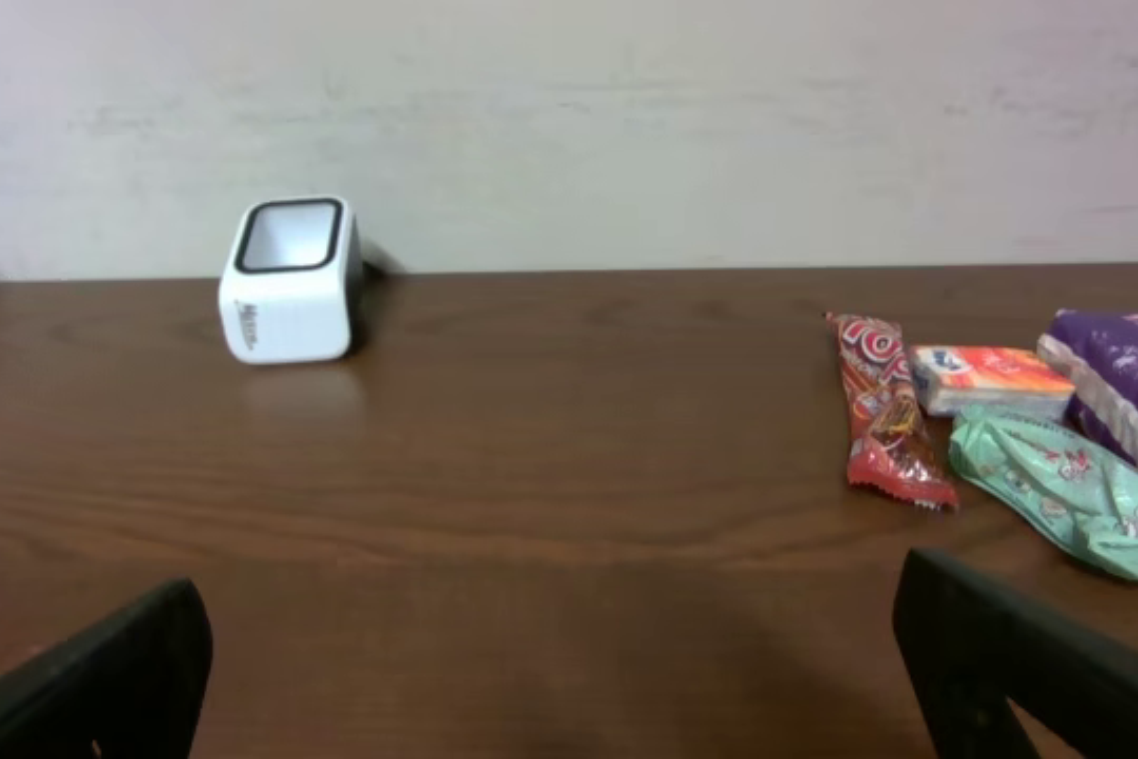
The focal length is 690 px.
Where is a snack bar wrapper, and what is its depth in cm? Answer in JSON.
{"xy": [1109, 515], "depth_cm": 29.0}
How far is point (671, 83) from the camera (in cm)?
52.7
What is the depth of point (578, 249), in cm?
60.2
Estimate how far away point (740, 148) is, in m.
0.548
